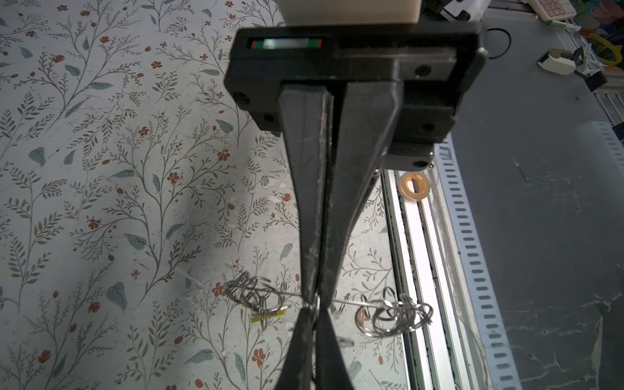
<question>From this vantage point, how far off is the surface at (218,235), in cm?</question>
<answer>Approximately 29.8 centimetres</answer>
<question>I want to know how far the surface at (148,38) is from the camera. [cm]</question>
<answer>Approximately 39.8 centimetres</answer>
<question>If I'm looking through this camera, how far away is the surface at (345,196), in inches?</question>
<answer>Approximately 3.2 inches</answer>
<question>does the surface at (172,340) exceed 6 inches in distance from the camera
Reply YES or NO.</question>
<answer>YES</answer>
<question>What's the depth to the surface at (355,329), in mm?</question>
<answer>Approximately 278 millimetres</answer>
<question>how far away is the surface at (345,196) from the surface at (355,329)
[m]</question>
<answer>Approximately 0.258 metres</answer>
